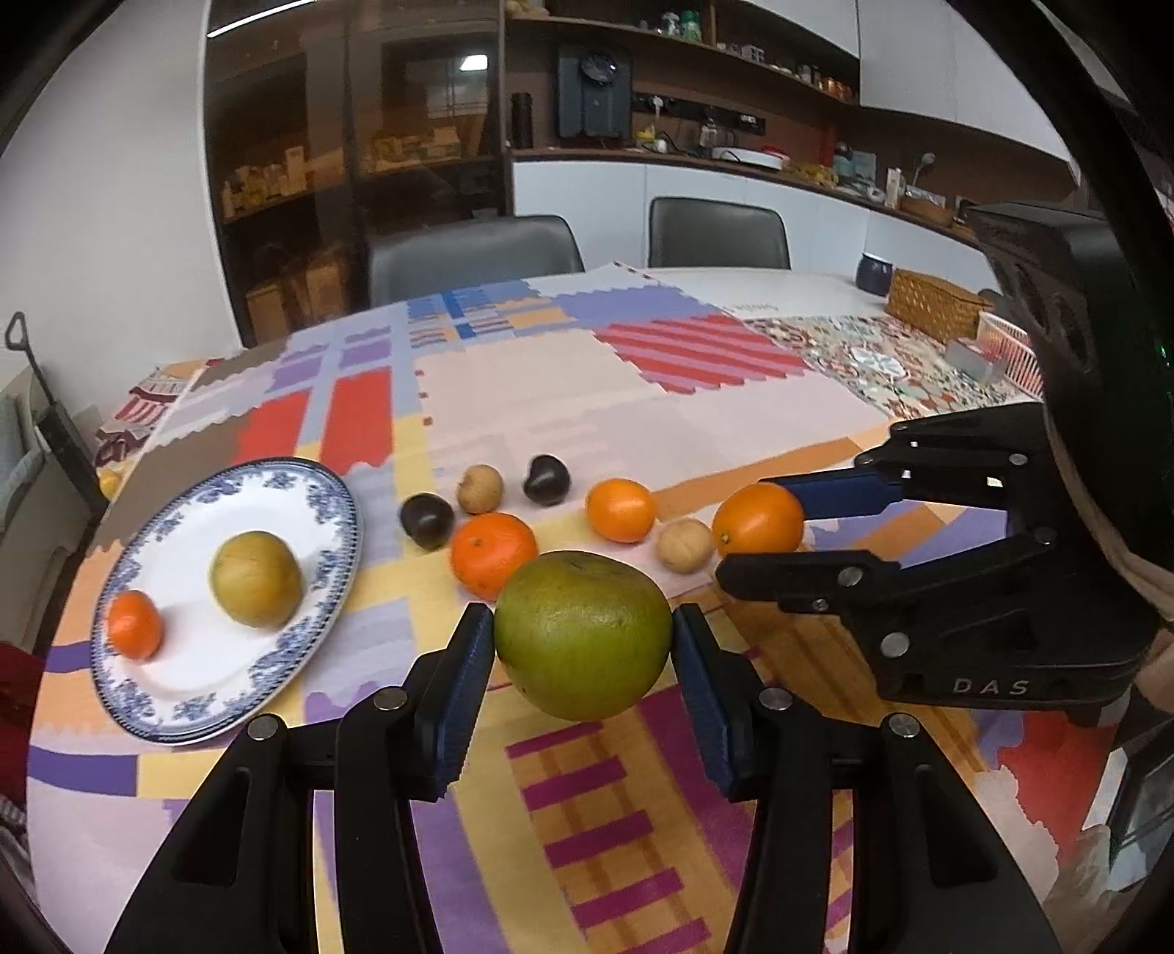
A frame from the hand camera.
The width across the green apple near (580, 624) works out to 4.6 cm.
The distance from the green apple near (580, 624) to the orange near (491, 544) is 9.6 cm.
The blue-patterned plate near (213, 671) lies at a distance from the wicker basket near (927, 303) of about 99.5 cm.
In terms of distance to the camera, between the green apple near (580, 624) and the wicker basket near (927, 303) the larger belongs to the wicker basket.
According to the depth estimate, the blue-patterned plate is 15.9 cm from the camera.
